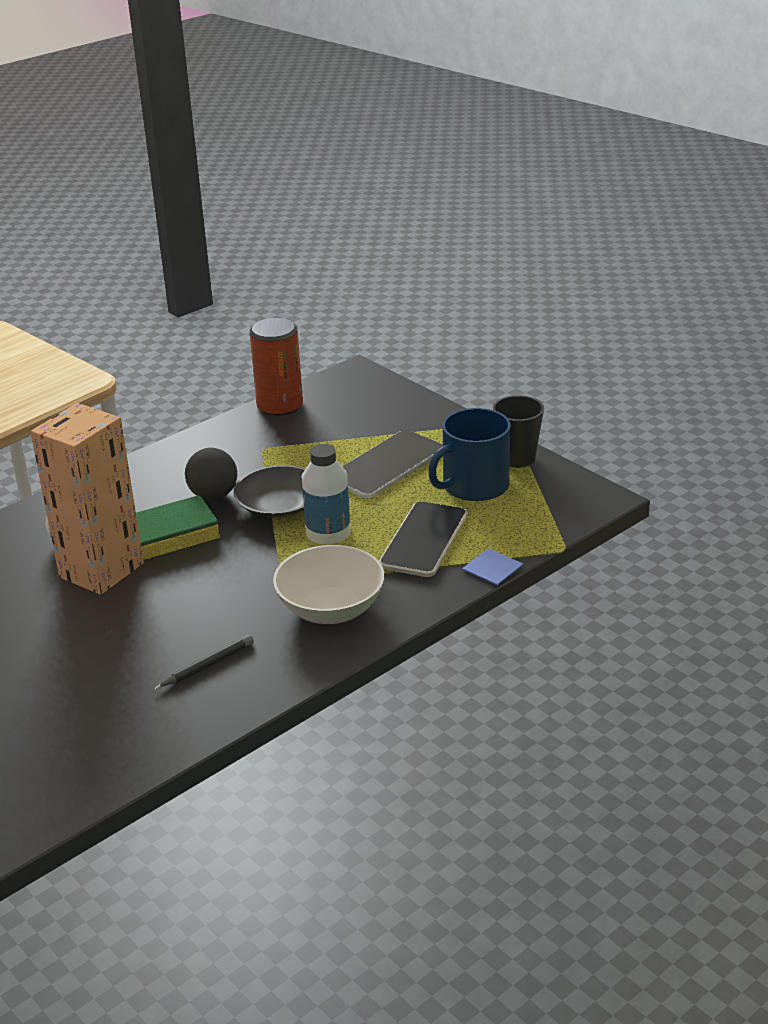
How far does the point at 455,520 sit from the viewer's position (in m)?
1.75

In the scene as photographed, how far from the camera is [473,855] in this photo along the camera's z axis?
227.5cm

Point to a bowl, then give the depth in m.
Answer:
[271,491], 1.829 m

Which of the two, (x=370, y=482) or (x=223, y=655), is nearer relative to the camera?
(x=223, y=655)

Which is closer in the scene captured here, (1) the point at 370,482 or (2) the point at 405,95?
(1) the point at 370,482

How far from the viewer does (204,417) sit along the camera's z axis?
3.48 m

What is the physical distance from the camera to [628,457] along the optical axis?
3.26 metres

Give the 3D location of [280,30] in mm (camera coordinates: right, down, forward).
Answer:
(-458, -2132, 6357)

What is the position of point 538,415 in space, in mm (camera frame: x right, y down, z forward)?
(196, -122, 1822)

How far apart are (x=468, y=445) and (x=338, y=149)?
3.50m

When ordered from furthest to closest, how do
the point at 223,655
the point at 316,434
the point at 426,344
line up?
the point at 426,344, the point at 316,434, the point at 223,655

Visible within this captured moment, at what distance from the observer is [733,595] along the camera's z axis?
281.5 centimetres

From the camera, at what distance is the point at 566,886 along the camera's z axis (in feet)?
7.27

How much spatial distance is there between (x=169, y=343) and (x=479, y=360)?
830 mm

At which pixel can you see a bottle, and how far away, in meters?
(326,497), 1.696 meters

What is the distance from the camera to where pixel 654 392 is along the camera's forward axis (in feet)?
11.50

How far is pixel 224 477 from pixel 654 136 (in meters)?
3.67

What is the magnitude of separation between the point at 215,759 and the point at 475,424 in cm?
60.4

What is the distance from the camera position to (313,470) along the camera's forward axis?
5.553ft
